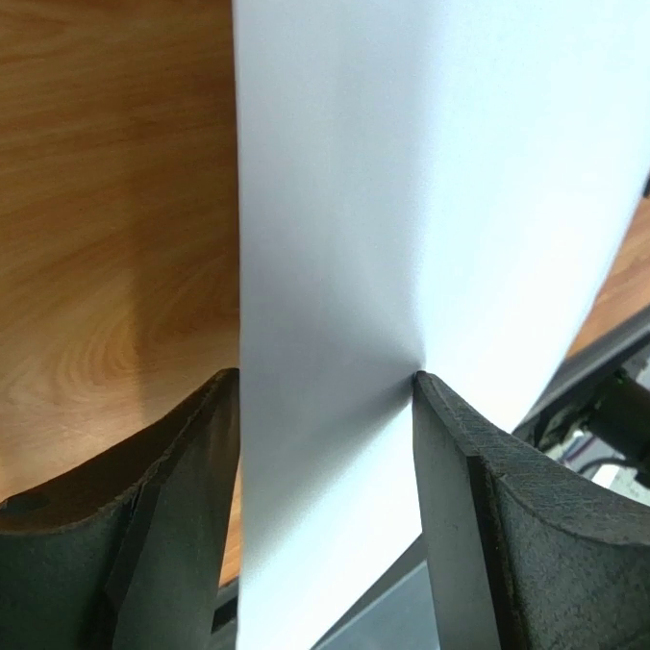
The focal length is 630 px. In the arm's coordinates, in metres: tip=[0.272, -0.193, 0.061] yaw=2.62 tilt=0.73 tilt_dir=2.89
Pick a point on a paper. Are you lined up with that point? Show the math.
Paper: at (462, 84)
Where the gripper would land if lowered straight down: (294, 362)
Offset right in the image ≈ 0.068 m
Offset up in the image ≈ 0.051 m
Image right, in the arm's axes = (cos(yaw), sin(yaw)) = (cos(2.62), sin(2.62)) = (-0.867, 0.498)
Image up, in the arm's axes = (-sin(yaw), cos(yaw)) = (-0.498, -0.867)
Move = offset right * image right + offset up * image up = 0.068 * (-0.867, 0.498) + 0.051 * (-0.498, -0.867) = (-0.084, -0.010) m
Goal = tip + move = (0.272, -0.193) + (-0.084, -0.010) = (0.188, -0.203) m
Distance to move = sqrt((-0.084)^2 + (-0.010)^2) = 0.085 m
Lined up (within 0.02 m)? 0.085 >= 0.02, so no
